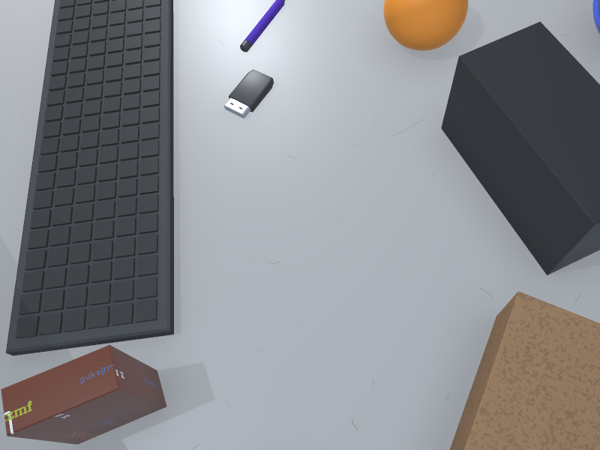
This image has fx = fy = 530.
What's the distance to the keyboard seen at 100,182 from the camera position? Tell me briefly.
46.5 cm from the camera.
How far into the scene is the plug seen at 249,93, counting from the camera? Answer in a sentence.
The plug seen at 249,93 sits about 49.9 cm away.
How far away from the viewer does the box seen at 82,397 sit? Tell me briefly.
Looks like 31.0 cm.
